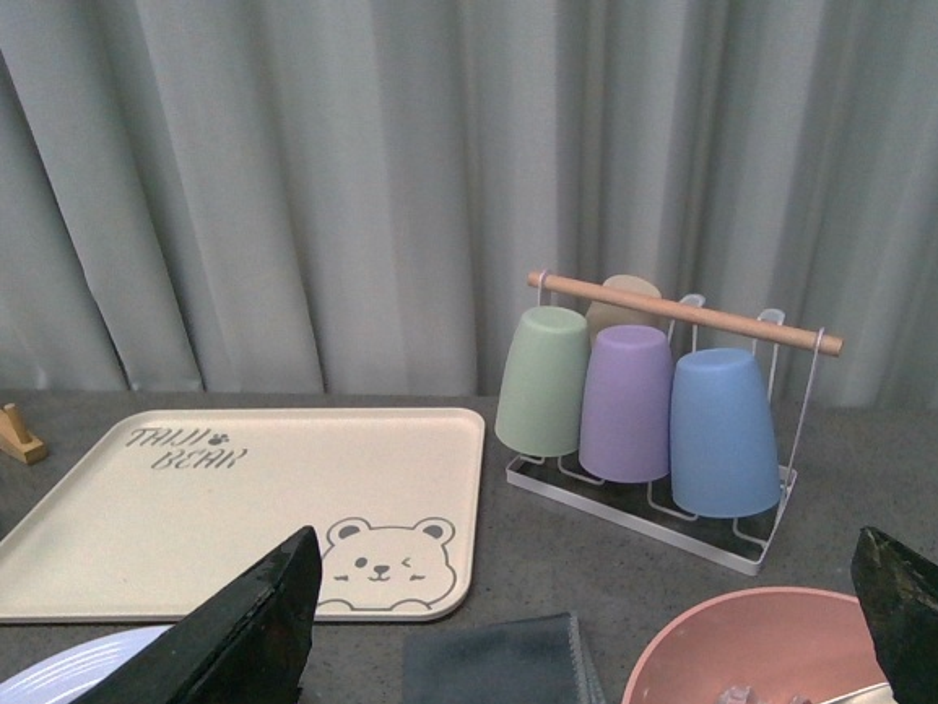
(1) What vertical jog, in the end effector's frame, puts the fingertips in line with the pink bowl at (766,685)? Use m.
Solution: Move 0.253 m down.
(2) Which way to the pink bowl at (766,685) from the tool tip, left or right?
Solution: Confirmed: right.
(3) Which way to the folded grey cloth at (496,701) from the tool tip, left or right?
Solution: Confirmed: left.
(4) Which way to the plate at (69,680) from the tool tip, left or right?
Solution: Confirmed: left.
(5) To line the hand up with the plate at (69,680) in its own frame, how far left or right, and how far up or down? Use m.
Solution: You'd move 0.285 m left and 0.275 m down.
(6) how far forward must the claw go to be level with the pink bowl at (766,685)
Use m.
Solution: It's 0.159 m.
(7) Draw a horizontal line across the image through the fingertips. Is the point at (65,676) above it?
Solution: No.
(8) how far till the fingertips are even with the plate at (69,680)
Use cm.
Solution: Still 17.6 cm.
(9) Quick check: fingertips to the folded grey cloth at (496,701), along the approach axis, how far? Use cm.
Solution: Looks like 17.1 cm.
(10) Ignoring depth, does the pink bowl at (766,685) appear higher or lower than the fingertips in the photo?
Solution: In the photo, the pink bowl at (766,685) appears lower than the fingertips.
